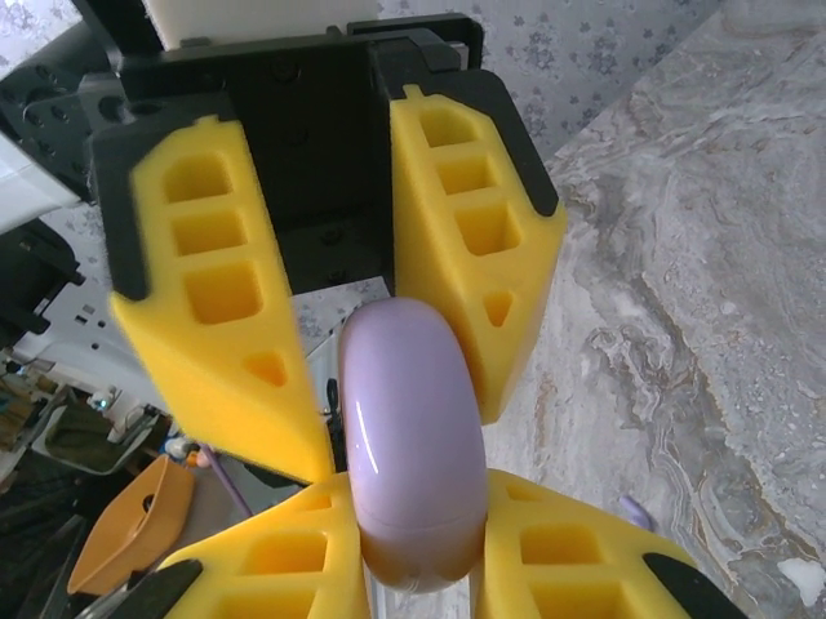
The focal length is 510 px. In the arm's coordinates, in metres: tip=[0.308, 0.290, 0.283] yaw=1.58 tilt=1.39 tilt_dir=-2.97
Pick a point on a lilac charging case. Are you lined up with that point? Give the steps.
Lilac charging case: at (411, 439)
Going straight down, the gripper lands at: (420, 500)
Error right in the image ≈ 0.019 m
Error up in the image ≈ -0.009 m (as if seen from straight overhead; perspective puts the point's pixel above the landing spot)
Image right, in the arm's axes = (cos(yaw), sin(yaw)) = (cos(1.58), sin(1.58)) = (-0.009, 1.000)
Image up, in the arm's axes = (-sin(yaw), cos(yaw)) = (-1.000, -0.009)
Move = error right · image right + error up · image up = 0.019 · (-0.009, 1.000) + (-0.009) · (-1.000, -0.009) = (0.009, 0.019) m
Goal = tip + move = (0.308, 0.290) + (0.009, 0.019) = (0.317, 0.309) m
Distance to move = √(0.009² + 0.019²) = 0.021 m
Lined up (within 0.02 m)? 0.021 ≥ 0.02, so no
